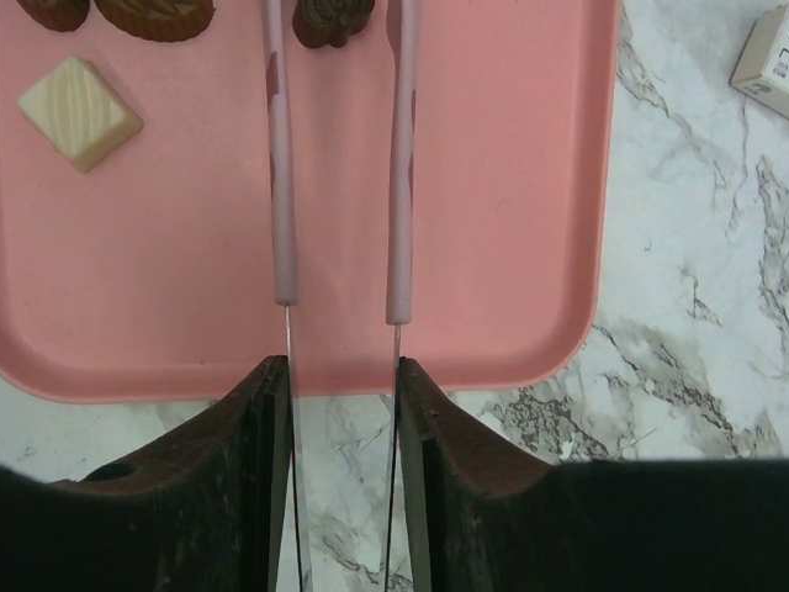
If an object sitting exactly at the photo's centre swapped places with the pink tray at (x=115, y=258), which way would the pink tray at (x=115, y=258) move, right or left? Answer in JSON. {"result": "right"}
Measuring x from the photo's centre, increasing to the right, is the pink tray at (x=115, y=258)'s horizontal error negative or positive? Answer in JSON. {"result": "negative"}
